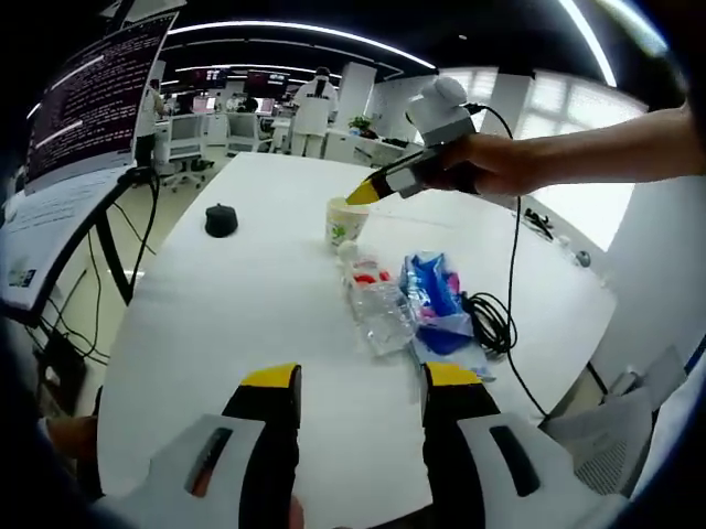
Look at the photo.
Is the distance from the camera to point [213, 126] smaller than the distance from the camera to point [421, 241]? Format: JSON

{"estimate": false}

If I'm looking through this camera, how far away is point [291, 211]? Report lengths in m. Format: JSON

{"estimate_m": 0.496}

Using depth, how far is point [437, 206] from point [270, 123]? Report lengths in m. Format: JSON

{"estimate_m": 3.025}

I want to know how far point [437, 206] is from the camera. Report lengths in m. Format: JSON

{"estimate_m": 0.855}

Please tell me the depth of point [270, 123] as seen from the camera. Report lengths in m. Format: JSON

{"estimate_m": 2.727}

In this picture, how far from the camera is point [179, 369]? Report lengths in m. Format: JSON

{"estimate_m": 0.161}

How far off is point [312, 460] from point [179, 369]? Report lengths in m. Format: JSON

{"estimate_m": 0.154}

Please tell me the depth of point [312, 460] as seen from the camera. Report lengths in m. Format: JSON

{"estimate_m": 0.140}

